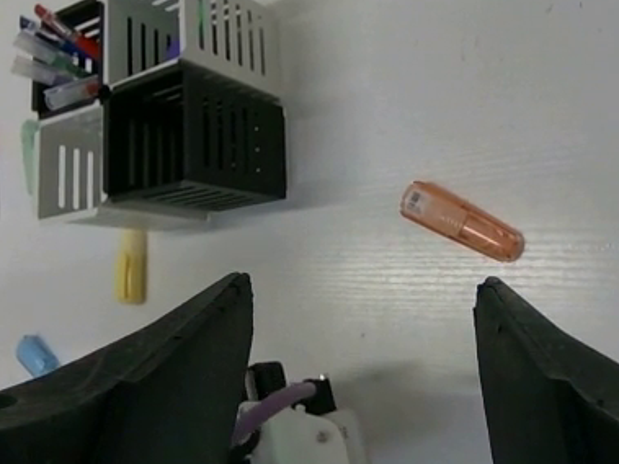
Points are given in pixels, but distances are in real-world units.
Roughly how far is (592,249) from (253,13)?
311 millimetres

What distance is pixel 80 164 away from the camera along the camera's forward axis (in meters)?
0.55

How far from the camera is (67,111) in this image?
1.650ft

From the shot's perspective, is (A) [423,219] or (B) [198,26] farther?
(B) [198,26]

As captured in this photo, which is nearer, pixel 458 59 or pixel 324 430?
pixel 324 430

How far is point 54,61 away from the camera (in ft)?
1.74

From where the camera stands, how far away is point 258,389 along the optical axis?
0.38 m

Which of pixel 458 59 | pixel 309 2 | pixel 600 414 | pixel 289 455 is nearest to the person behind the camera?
pixel 600 414

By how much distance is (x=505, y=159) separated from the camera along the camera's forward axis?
1.319 ft

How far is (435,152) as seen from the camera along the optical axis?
43.3cm

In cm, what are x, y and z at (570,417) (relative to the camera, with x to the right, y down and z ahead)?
(3.0, 2.1, 7.2)

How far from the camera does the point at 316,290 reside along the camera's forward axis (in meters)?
0.48

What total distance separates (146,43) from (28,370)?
1.157 feet

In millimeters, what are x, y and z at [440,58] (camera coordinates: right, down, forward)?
(91, -121, 436)

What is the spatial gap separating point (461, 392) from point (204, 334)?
0.33 metres

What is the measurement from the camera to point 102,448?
0.253 feet

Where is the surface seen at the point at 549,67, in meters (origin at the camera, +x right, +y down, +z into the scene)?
(0.152, -0.104, 0.389)

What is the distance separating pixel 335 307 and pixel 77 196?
23.4 cm

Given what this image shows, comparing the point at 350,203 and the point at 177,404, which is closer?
the point at 177,404

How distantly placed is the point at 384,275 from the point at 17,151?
0.48 m

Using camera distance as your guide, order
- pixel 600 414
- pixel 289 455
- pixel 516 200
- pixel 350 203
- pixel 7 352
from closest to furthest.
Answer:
pixel 600 414, pixel 289 455, pixel 516 200, pixel 350 203, pixel 7 352

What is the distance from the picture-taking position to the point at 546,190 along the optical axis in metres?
0.39

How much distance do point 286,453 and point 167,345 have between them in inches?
9.24
